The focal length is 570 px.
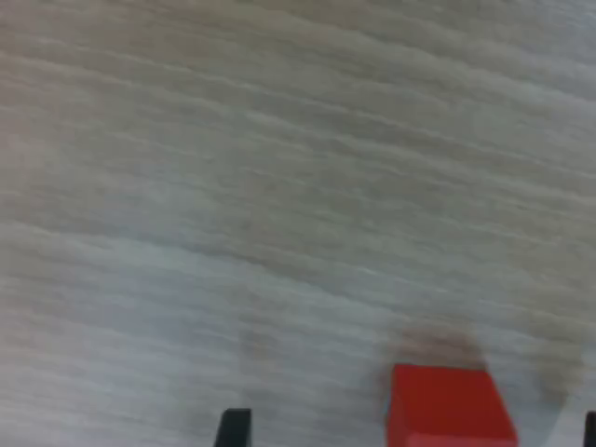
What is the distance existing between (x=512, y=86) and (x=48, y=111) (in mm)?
102

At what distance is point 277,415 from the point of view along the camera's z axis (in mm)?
163

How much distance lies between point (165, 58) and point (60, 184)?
41 mm

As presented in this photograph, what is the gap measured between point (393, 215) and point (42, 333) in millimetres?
99

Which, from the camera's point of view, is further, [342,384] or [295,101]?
[342,384]

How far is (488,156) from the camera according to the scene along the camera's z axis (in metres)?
0.129

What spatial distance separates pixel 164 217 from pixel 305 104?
44 millimetres

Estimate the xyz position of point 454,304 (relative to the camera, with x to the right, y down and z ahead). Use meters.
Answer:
(0.040, 0.020, 0.146)

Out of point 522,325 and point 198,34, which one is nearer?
point 198,34

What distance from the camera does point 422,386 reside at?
14.6 cm

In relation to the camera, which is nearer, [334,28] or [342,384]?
[334,28]

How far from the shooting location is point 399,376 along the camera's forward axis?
0.489 ft

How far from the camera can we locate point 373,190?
0.134m

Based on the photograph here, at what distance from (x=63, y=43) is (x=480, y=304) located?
0.115 metres

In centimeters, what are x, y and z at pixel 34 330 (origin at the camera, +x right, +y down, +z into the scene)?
(-7.1, 2.8, 15.5)

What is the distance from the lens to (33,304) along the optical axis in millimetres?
151

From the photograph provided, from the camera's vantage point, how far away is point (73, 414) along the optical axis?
0.167 meters

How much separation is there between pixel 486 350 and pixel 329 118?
0.246ft

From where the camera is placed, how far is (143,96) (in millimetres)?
127

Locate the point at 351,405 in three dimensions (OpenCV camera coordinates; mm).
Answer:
(15, 51, 161)

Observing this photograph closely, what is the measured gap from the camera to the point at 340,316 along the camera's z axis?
0.488ft
